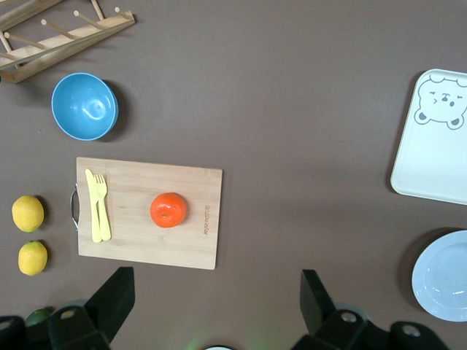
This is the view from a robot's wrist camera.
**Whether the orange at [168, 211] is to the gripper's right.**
No

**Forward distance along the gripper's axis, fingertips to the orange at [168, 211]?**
About 416 millimeters.

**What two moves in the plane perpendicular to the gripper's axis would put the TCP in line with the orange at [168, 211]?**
130 millimeters to the left, then 42 millimeters down.

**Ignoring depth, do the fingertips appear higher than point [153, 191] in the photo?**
No.

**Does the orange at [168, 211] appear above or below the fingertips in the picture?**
Above.

